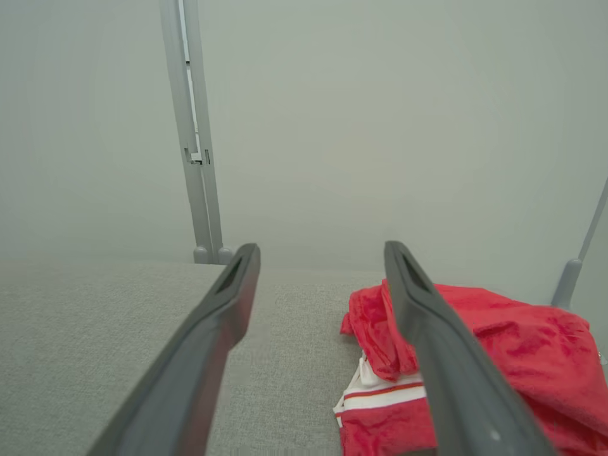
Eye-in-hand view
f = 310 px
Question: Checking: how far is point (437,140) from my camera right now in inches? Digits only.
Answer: 28.1

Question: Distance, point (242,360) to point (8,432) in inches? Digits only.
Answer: 7.8

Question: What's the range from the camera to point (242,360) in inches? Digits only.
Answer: 12.6

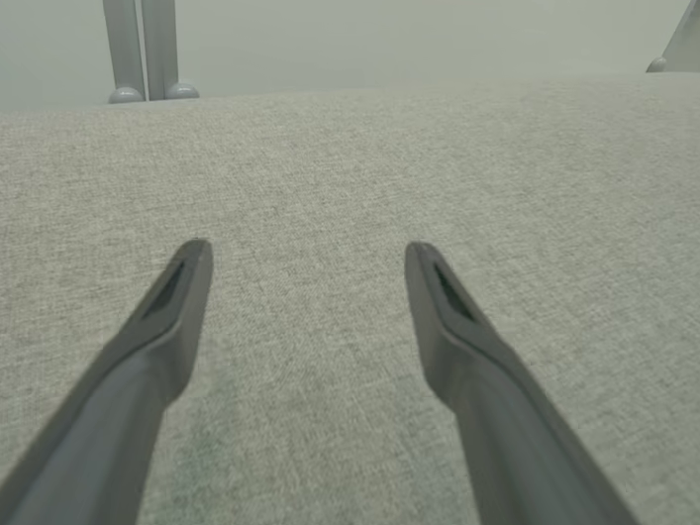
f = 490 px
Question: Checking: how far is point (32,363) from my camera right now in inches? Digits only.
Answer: 4.7

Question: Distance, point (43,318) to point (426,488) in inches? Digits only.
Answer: 4.4

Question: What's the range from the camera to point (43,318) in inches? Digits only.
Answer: 5.1

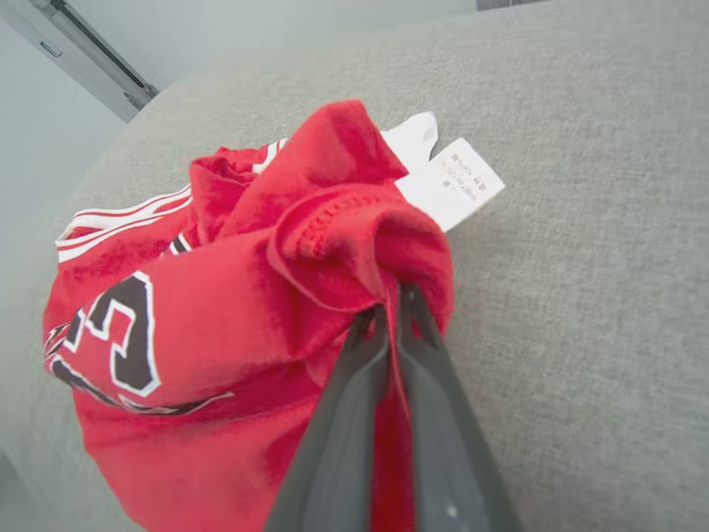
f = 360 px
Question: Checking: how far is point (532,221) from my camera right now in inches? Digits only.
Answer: 6.5

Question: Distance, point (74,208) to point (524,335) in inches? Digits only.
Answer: 20.4

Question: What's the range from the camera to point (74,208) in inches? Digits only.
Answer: 17.7

